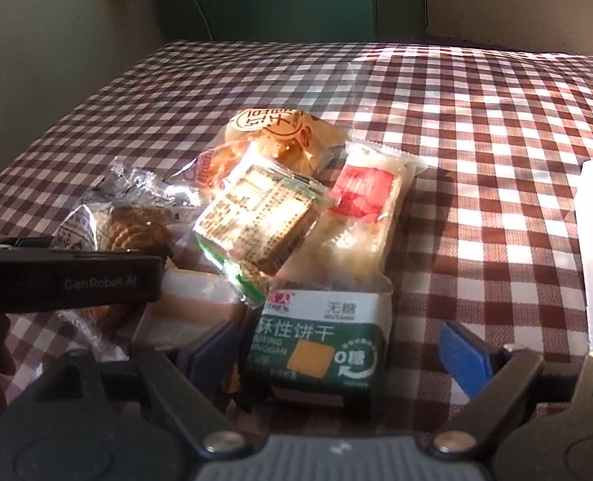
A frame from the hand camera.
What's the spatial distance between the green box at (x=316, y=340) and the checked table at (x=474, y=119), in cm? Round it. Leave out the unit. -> 26
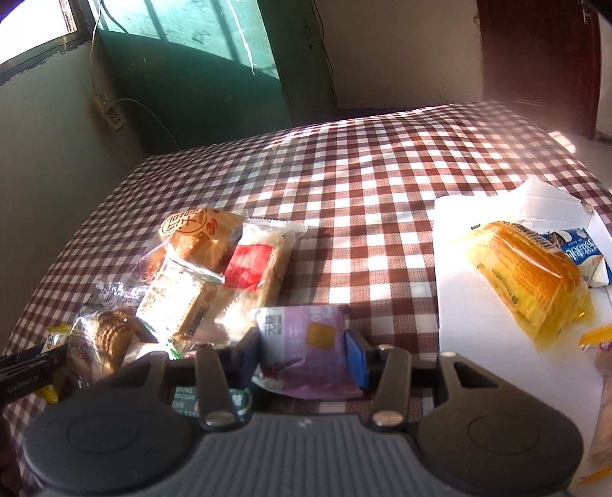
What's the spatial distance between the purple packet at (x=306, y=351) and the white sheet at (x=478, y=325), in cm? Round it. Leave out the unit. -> 12
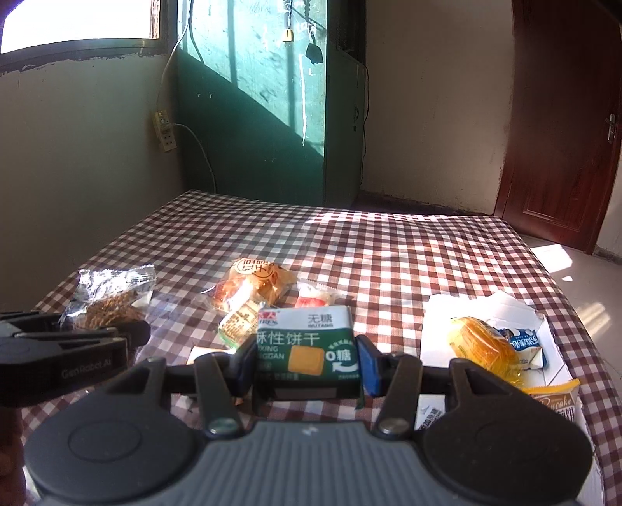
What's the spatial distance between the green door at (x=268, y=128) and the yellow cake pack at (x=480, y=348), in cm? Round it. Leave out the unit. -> 87
